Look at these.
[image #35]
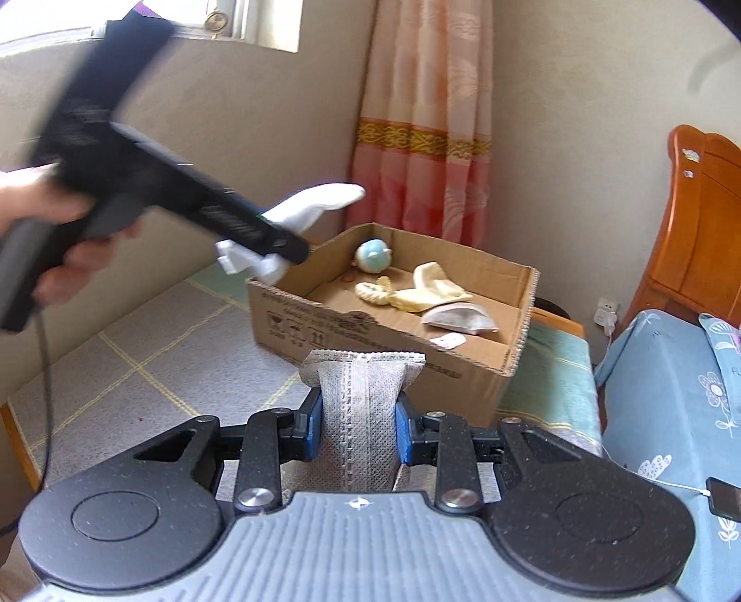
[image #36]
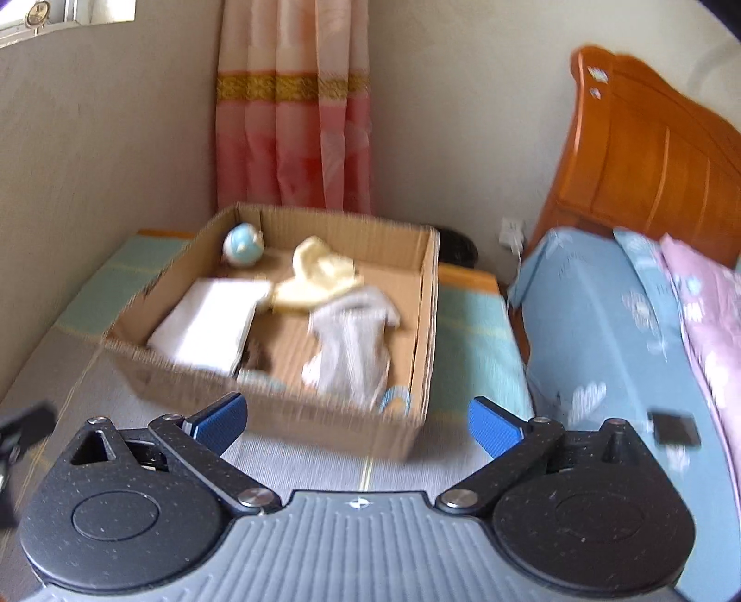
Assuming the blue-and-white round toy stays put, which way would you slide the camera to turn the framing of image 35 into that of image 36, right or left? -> right
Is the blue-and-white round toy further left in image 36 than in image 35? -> yes
